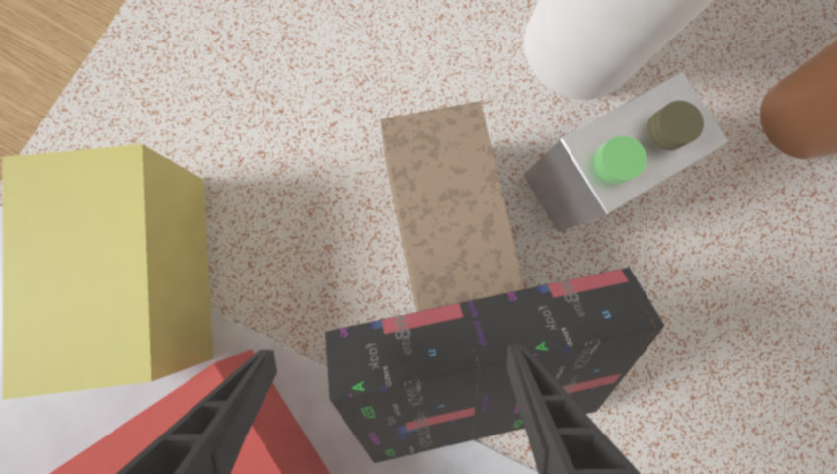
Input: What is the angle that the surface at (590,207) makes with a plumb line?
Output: 0 deg.
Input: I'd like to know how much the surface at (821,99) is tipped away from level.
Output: 83 deg.
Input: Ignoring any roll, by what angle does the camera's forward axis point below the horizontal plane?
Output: 83 deg.
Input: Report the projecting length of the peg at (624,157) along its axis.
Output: 0.7 cm.
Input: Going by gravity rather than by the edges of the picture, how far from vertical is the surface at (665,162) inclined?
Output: 90 deg.
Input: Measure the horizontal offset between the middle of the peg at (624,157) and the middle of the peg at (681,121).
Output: 2.8 cm.
